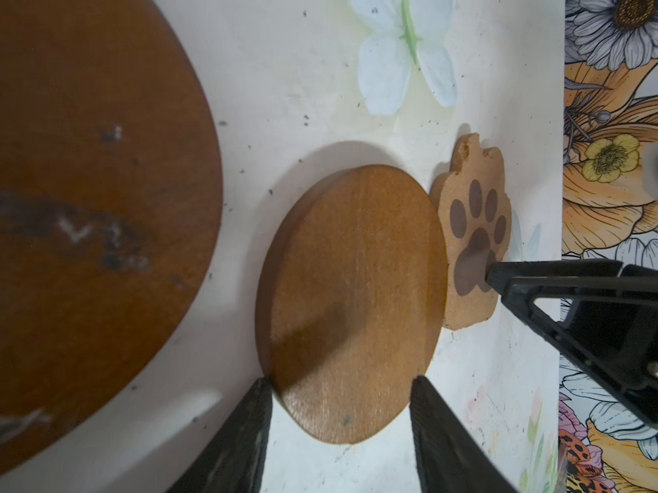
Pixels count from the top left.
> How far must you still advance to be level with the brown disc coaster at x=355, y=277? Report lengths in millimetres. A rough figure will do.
29 mm more.
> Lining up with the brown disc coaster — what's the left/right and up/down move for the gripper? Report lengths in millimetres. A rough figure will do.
Jog 6 mm to the right and 26 mm up.
